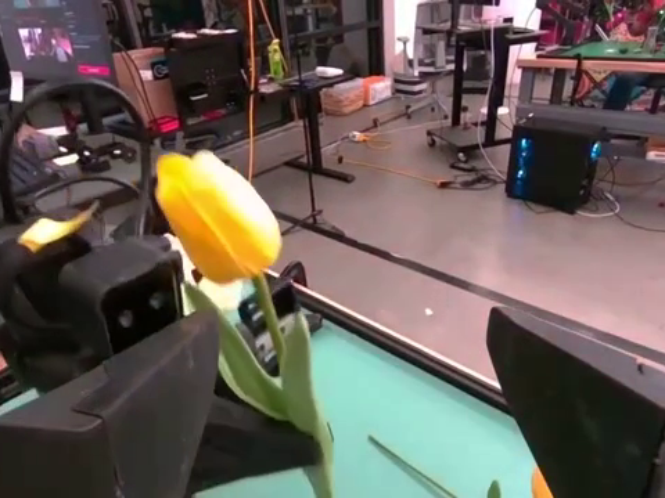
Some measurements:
Aim at the long green leaf seen at (252, 385) image vertical direction ... Down
L/R offset from the fingertips to the long green leaf seen at (252, 385) ... 4 centimetres left
forward fingertip travel left to the long green leaf seen at (252, 385) ... 6 centimetres
